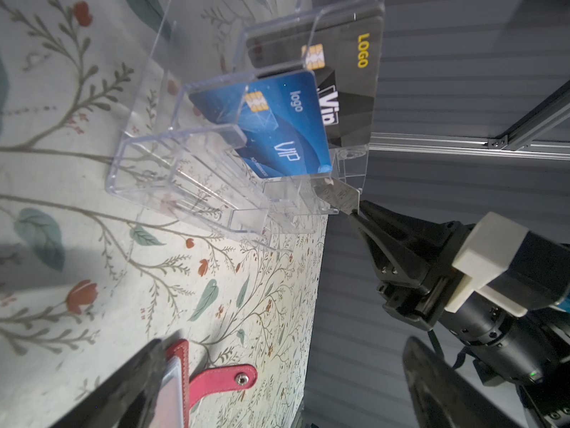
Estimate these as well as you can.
wrist view, fingers at the blue card @ (279, 121), up or down?
Answer:
Up in the wrist-cam view.
How far laterally do the gripper fingers have to travel to be aligned with the blue card @ (279, 121)? (in mm)
Answer:
Probably 2 millimetres to the left.
How far from the tips of my gripper is the black VIP credit card @ (343, 58)? (in mm)
Answer:
I'd put it at 117 millimetres.
How far is it, along the gripper's heading, from the fingertips to the blue card @ (279, 121)? (in mm)
Answer:
Something like 59 millimetres.
